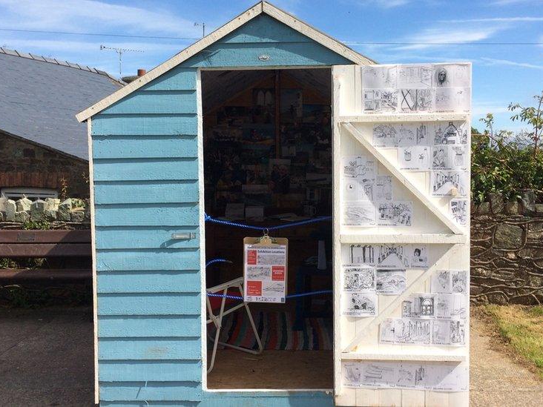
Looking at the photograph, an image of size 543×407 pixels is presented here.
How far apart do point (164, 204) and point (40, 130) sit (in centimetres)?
712

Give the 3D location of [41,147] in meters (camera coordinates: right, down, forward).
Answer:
(-3.79, -0.93, 9.91)

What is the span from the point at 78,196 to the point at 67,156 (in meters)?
0.71

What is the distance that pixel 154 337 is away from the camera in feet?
14.7

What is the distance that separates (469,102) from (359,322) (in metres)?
1.72

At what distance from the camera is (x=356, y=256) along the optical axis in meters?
4.26

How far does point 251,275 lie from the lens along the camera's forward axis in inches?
193

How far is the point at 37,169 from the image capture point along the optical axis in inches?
395

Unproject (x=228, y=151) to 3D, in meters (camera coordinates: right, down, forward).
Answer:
(-0.62, -0.74, 8.56)

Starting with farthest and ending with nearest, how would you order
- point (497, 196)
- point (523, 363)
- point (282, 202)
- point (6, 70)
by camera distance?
point (6, 70)
point (282, 202)
point (497, 196)
point (523, 363)

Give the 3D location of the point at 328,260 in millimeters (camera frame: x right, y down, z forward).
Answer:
(595, 591, 6214)

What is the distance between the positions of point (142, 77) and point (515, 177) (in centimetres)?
475

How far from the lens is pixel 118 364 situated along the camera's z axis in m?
4.49

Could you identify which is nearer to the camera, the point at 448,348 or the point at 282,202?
the point at 448,348

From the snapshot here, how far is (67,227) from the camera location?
297 inches

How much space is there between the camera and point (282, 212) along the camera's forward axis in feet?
28.1

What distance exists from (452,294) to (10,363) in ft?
13.8

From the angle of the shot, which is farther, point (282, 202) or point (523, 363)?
point (282, 202)

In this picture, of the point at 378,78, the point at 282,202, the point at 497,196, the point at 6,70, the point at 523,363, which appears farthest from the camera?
the point at 6,70

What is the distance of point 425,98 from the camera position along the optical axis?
4.15 metres

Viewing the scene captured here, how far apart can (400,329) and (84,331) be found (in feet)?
13.0

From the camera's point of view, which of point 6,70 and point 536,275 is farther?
point 6,70

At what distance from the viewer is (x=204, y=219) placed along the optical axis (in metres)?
4.50
